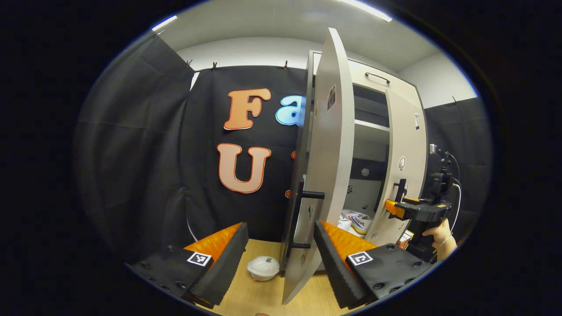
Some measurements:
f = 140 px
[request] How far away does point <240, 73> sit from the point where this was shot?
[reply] 80.6cm.
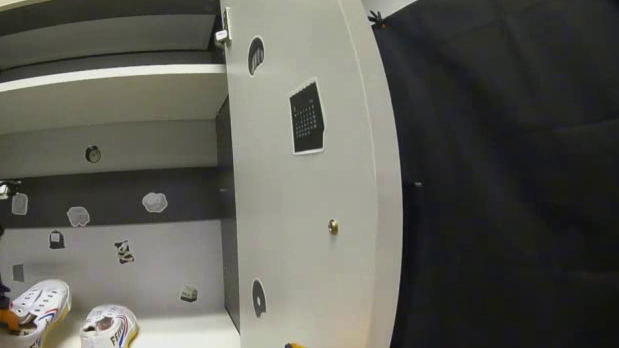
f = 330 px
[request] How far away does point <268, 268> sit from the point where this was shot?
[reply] 25.7cm.
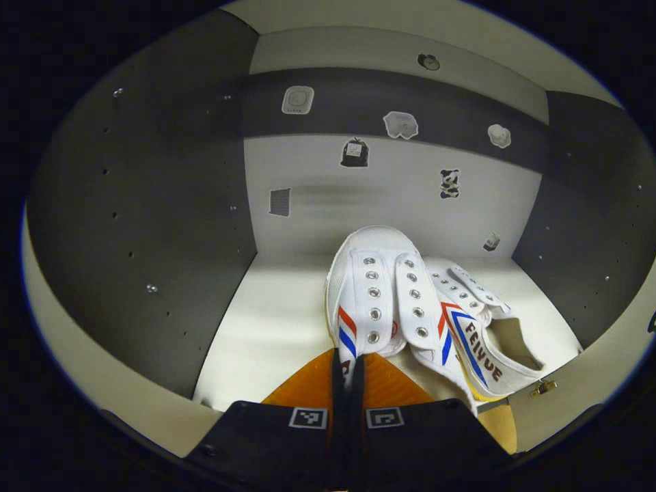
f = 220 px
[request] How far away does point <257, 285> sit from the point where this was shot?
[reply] 26.3cm.
